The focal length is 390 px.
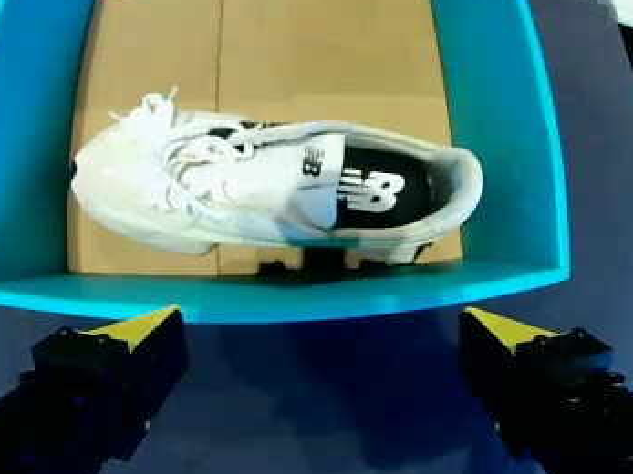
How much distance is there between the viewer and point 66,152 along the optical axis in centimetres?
29.3

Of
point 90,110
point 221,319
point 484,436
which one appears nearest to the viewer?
point 221,319

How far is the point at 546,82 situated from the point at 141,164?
0.266 metres

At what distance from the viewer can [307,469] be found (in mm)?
319

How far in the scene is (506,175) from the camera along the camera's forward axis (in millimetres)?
248

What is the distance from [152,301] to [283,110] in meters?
0.200

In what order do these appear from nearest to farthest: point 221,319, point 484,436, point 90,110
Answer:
1. point 221,319
2. point 90,110
3. point 484,436

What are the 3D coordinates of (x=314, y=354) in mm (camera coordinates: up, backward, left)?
(-101, -320, 2)

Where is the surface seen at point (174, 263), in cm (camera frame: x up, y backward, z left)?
(-2.5, -30.4, 11.7)

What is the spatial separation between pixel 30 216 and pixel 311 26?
29.6 centimetres

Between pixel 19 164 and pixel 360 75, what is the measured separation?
11.73 inches

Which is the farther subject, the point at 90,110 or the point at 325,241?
the point at 90,110

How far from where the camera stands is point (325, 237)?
0.214m

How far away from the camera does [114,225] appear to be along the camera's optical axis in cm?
25.0

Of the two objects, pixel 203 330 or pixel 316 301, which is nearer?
pixel 316 301

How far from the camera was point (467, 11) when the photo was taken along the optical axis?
261mm

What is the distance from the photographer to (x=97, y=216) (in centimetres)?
24.8

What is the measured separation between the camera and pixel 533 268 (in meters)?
0.208

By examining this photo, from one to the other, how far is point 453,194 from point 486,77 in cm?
11.2

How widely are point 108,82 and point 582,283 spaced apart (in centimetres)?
52.3

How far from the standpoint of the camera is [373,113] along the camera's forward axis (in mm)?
320

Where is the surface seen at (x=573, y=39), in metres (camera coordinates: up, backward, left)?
(0.231, -0.350, -0.322)

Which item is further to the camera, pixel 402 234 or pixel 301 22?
pixel 301 22
